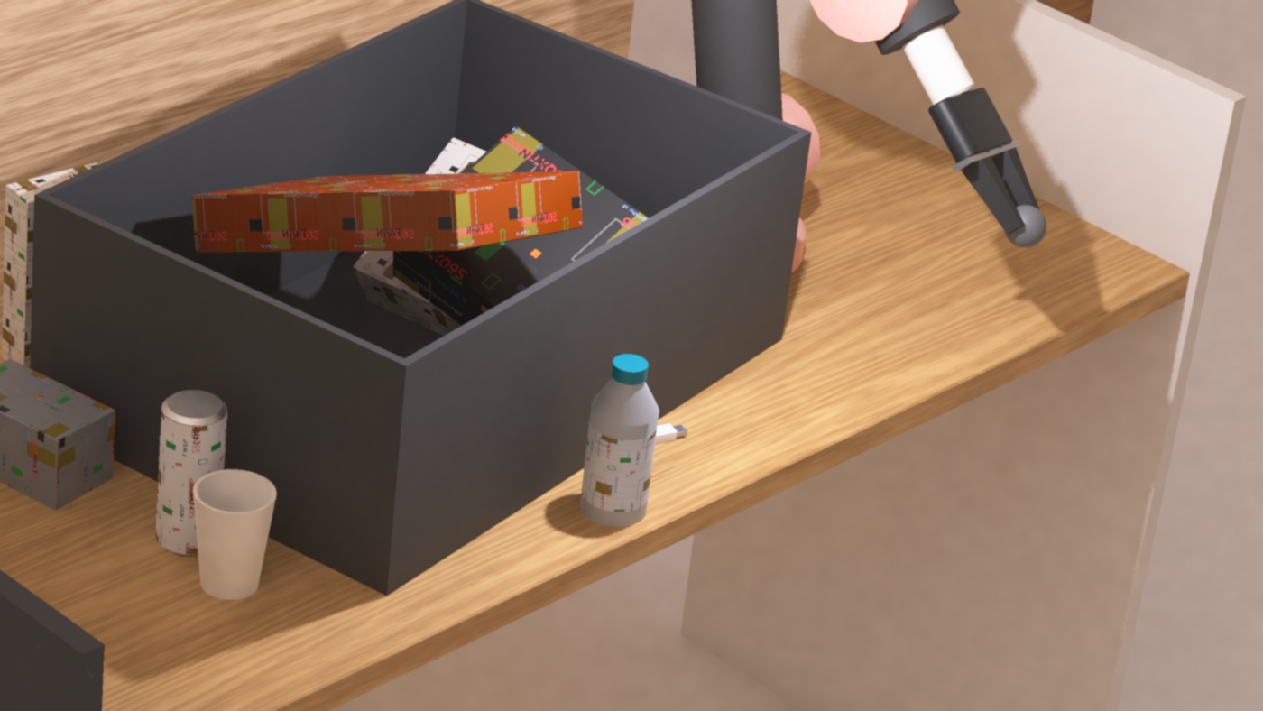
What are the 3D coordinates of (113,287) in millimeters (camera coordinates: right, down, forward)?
(-435, -57, 3037)

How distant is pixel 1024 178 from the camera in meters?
3.40

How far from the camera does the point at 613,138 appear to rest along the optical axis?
135.50 inches

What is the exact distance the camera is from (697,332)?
3.27 meters

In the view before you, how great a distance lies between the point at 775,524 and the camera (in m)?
4.17

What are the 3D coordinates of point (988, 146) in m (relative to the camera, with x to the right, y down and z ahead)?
(0.331, -0.194, 3.353)

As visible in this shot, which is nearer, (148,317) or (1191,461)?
(148,317)

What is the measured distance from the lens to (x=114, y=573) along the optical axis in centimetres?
296.6

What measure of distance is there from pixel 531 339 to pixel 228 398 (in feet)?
0.84

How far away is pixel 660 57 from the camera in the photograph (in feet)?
18.85

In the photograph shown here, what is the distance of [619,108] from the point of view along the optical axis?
11.236 ft

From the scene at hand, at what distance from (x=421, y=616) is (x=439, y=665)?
4.214 feet

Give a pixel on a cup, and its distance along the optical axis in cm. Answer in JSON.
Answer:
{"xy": [232, 530], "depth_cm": 290.7}

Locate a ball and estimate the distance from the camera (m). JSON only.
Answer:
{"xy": [1029, 228], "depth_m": 3.351}

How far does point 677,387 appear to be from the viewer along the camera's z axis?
10.756 ft

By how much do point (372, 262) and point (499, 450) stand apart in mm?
372

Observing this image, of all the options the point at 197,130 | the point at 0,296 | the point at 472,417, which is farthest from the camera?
the point at 0,296

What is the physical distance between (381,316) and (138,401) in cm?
36.4
